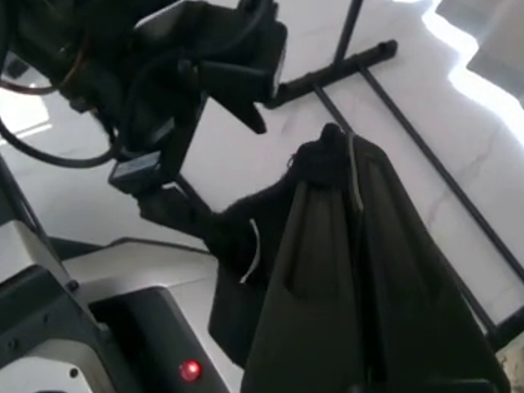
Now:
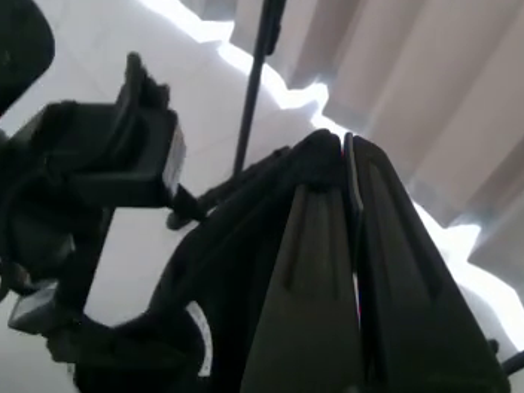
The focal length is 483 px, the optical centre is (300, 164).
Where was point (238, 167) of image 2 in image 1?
[340, 56]
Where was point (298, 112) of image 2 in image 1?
[410, 7]
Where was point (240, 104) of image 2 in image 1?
out of view
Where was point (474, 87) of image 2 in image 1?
out of view
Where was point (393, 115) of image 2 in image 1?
[518, 16]
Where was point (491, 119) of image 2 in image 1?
out of view
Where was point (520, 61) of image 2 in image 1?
out of view
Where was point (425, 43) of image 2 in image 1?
out of view
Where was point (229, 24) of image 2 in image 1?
out of view
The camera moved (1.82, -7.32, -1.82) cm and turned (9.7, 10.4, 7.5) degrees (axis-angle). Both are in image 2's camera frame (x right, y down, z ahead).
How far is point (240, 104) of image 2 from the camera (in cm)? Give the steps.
In image 1: out of view, so can't triangulate
Estimated depth ≈ 143.9 cm
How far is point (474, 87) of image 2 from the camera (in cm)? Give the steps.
In image 1: out of view, so can't triangulate
Estimated depth ≈ 110.2 cm
